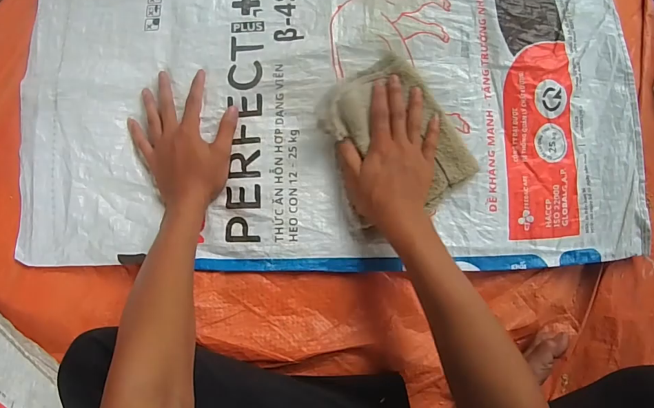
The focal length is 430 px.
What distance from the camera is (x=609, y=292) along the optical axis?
467mm

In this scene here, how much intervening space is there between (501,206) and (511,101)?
0.135m

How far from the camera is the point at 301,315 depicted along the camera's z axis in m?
0.470

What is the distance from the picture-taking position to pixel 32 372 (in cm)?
41.9

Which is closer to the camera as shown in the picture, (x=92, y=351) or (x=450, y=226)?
(x=92, y=351)

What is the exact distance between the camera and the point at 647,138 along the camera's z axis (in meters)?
0.503

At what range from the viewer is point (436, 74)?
493mm

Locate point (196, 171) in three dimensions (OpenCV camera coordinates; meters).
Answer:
(-0.144, -0.036, 0.451)

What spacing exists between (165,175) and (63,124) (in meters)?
0.176

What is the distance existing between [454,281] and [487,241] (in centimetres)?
14.0

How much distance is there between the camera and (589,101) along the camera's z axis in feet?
1.613

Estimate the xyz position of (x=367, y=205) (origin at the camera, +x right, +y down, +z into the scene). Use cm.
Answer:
(4.3, 0.2, 45.1)

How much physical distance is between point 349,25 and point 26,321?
0.568 metres

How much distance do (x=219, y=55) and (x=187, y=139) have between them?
119 mm

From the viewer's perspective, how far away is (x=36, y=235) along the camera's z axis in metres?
0.455

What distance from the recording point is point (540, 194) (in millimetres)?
491

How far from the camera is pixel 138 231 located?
0.470 m

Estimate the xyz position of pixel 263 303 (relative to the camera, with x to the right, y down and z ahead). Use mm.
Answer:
(-71, 112, 466)

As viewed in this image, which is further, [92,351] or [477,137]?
[477,137]

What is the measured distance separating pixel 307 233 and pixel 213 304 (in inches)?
5.26
